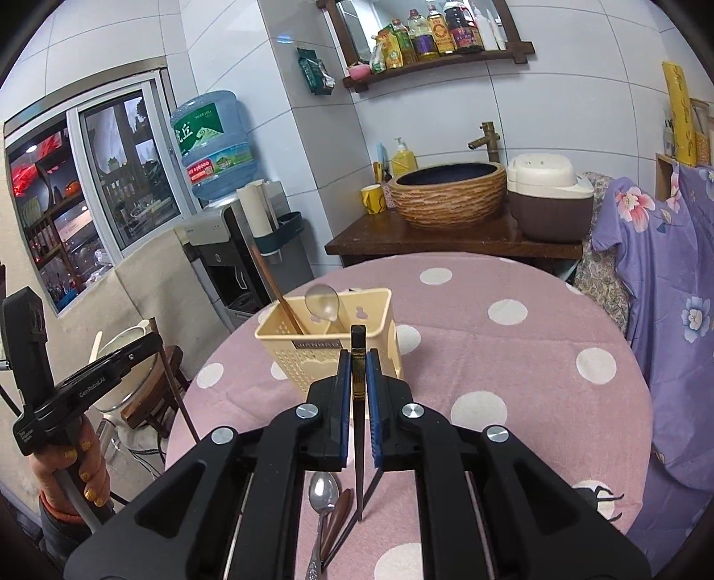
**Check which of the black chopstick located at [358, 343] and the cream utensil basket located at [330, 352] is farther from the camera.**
cream utensil basket

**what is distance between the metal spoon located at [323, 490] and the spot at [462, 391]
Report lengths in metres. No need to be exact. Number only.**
0.21

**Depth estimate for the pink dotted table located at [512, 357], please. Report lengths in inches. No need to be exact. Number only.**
13

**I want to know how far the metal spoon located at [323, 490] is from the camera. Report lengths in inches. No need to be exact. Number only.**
9

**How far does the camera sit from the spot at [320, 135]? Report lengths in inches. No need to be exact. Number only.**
34

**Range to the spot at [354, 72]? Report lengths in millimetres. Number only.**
828

